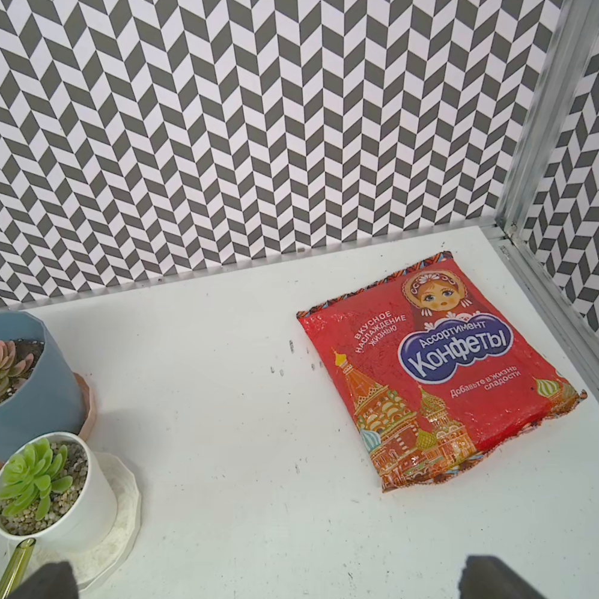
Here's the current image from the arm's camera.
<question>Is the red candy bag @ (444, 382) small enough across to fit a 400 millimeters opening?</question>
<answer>Yes.</answer>
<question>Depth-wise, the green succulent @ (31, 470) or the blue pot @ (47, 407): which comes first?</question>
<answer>The green succulent is the nearer one.</answer>
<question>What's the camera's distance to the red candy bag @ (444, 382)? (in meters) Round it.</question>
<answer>Roughly 0.41 meters from the viewpoint.</answer>
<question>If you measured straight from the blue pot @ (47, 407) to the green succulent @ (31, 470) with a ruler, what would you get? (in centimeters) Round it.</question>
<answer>9 centimeters</answer>
